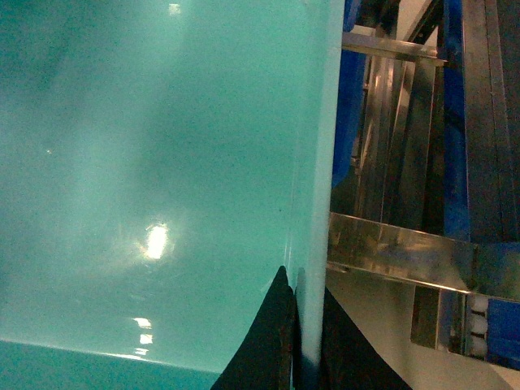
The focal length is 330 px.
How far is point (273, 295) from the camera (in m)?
0.08
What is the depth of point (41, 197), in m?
0.18
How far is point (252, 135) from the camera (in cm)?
18.2
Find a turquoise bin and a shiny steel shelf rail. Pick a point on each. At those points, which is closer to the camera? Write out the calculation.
Turquoise bin: pixel (166, 127), depth ≈ 18.7 cm
Shiny steel shelf rail: pixel (398, 256), depth ≈ 22.2 cm
Depths: 18.7 < 22.2
Closer to the camera: turquoise bin
